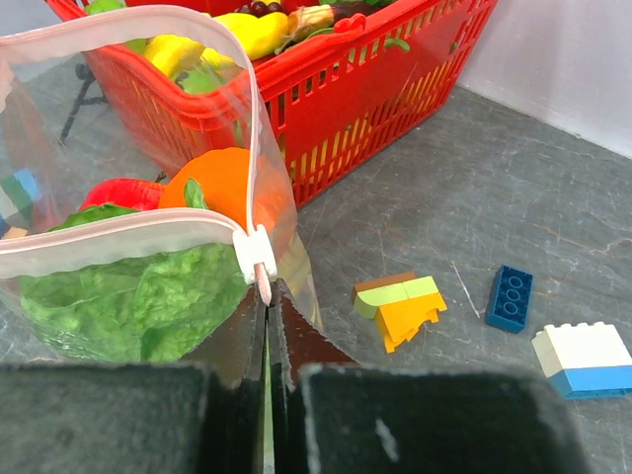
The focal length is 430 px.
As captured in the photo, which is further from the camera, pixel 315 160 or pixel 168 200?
pixel 315 160

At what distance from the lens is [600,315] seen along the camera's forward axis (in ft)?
1.534

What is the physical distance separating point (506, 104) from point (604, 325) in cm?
36.2

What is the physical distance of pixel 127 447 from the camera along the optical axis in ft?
0.094

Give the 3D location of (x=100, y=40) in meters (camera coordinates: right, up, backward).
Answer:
(-0.107, 0.098, -0.202)

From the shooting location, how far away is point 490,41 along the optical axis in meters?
0.634

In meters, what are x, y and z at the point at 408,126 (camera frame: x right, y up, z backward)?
(0.122, 0.147, -0.587)

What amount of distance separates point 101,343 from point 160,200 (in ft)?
0.322

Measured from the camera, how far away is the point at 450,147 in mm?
600

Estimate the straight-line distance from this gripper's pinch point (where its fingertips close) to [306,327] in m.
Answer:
0.052

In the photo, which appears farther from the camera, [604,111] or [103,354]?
[604,111]

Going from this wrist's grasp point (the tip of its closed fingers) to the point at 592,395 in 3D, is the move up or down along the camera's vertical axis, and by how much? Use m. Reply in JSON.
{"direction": "down", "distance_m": 0.124}

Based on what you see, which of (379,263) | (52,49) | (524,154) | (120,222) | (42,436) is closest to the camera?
(42,436)

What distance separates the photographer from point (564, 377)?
0.401m

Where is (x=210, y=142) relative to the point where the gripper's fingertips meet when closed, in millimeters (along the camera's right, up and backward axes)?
(-57, 84, -146)

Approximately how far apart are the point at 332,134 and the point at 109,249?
13.49 inches

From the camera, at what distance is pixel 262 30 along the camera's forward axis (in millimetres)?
434

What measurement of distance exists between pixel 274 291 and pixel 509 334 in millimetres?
392

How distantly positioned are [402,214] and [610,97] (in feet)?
1.057

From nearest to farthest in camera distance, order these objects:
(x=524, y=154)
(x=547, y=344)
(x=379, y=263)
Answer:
(x=547, y=344), (x=379, y=263), (x=524, y=154)

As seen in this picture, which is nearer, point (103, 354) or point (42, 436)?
point (42, 436)

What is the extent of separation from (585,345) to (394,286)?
176mm

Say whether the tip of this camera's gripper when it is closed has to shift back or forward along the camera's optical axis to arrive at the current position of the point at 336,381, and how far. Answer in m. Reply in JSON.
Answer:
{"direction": "back", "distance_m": 0.115}

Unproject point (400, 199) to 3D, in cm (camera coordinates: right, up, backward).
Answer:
(10.3, 4.6, -54.3)

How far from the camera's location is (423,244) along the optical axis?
50.8cm

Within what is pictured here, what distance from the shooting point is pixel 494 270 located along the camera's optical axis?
49.3 centimetres

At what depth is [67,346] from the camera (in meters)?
0.150
